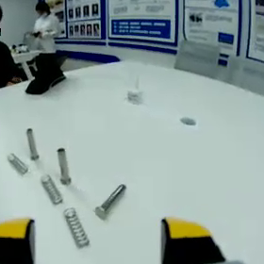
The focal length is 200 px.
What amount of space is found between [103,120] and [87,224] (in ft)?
0.932

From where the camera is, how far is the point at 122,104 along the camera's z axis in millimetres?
552

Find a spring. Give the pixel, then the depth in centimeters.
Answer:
[76,226], 20.9 centimeters

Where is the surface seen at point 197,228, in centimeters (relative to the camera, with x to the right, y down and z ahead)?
(3.6, 5.0, 9.2)

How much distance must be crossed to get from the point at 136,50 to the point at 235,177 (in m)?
2.553

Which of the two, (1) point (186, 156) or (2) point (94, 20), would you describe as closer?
(1) point (186, 156)

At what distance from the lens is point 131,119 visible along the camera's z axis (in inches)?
18.71

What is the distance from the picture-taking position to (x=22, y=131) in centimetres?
39.7

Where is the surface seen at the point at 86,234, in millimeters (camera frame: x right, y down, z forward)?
(-49, 119, 204)

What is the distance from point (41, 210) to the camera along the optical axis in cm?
22.5

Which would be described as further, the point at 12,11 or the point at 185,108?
the point at 12,11

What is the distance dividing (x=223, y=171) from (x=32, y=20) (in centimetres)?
505.2

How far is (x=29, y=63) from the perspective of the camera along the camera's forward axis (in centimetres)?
210.8

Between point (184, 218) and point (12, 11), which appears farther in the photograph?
point (12, 11)

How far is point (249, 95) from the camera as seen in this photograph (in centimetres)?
76.3

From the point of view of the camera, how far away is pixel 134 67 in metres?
1.048

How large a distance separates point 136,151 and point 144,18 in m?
2.408

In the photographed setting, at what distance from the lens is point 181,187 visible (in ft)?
0.940
